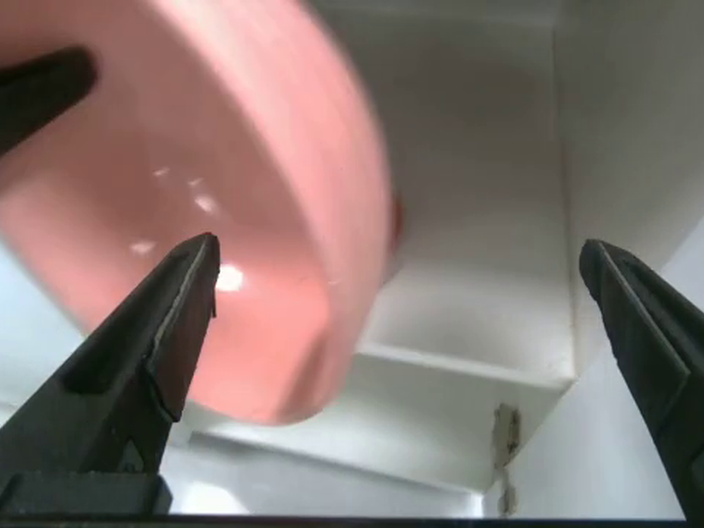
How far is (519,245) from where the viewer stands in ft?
1.37

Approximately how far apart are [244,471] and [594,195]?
22.60 inches

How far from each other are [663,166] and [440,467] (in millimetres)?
426

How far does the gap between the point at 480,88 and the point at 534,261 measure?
0.892 feet

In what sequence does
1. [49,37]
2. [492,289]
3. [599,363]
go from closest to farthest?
[49,37] → [599,363] → [492,289]

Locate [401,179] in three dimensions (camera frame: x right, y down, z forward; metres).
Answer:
(0.049, -0.083, 0.477)

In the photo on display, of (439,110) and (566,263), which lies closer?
(566,263)

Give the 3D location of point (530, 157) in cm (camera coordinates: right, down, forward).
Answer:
(18.6, -11.0, 49.5)

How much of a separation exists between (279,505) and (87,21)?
634 mm

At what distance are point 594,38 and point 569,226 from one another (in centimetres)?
17.1

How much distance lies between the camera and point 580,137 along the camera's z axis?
0.42 meters

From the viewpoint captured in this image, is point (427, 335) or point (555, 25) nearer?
point (427, 335)

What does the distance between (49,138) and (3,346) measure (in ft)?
0.92

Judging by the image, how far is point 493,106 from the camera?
1.823ft

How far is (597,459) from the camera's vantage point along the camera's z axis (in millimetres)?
281

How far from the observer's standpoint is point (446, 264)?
0.41 metres

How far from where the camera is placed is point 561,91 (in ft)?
1.74

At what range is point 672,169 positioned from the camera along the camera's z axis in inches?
9.05

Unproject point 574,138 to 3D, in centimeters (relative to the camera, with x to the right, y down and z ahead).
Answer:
(20.4, -11.5, 43.4)

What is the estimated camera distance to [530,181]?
0.47 m

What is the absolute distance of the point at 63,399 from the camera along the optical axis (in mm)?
75

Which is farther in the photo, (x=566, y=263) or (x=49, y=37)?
(x=566, y=263)

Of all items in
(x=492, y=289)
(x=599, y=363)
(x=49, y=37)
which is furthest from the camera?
(x=492, y=289)
